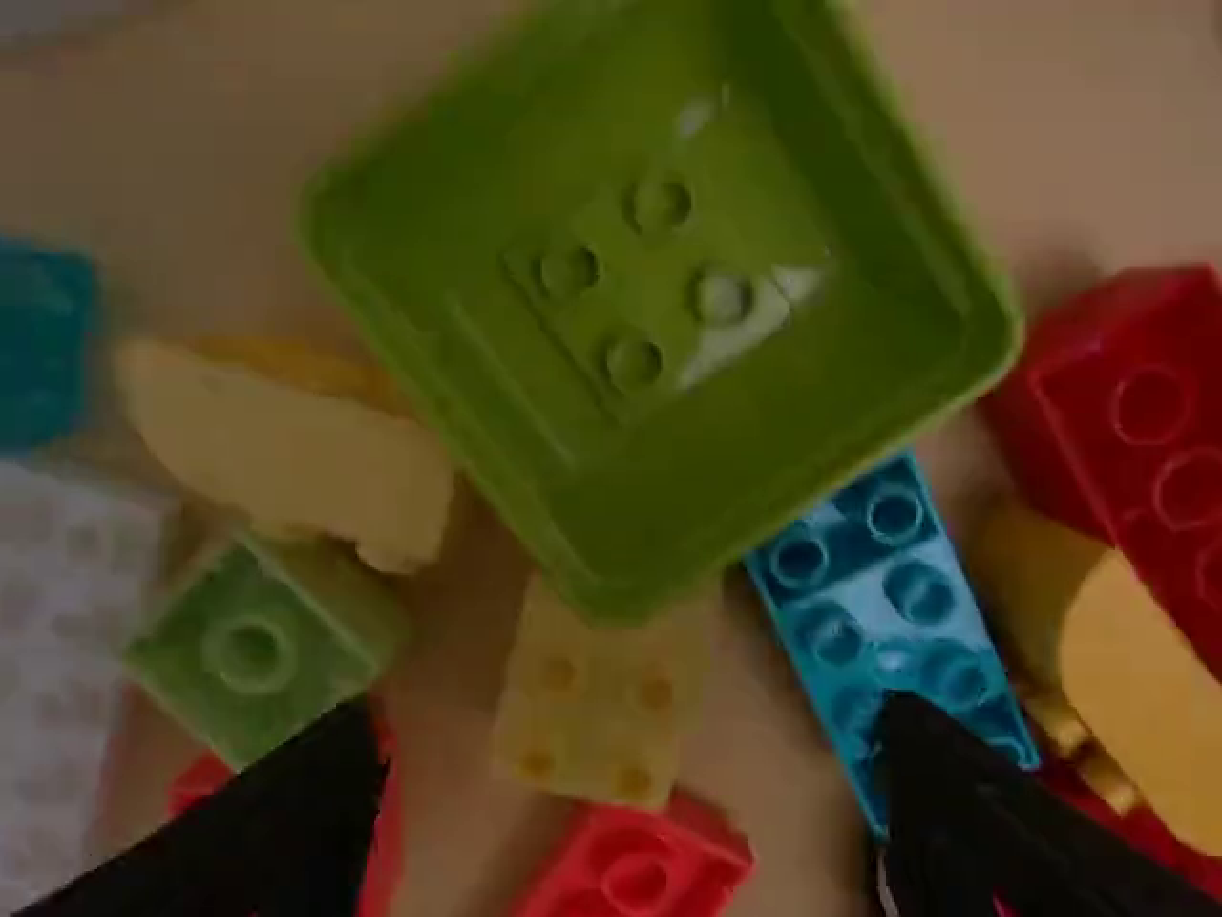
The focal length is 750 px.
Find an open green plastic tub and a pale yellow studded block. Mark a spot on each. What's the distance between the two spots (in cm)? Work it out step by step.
Open green plastic tub: pixel (659, 306), depth: about 10.9 cm
Pale yellow studded block: pixel (610, 696), depth: about 12.8 cm
Difference across the image: about 6.3 cm
Depth difference = 12.8 - 10.9 = 1.9 cm
Distance = sqrt(difference across the image^2 + depth difference^2) = sqrt(6.3^2 + 1.9^2) = 6.6 cm
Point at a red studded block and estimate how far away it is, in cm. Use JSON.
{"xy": [642, 860], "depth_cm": 14.2}
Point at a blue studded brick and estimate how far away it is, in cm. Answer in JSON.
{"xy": [888, 612], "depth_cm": 12.5}
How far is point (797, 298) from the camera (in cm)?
10.8
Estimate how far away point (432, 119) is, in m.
0.086
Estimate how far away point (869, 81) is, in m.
0.083
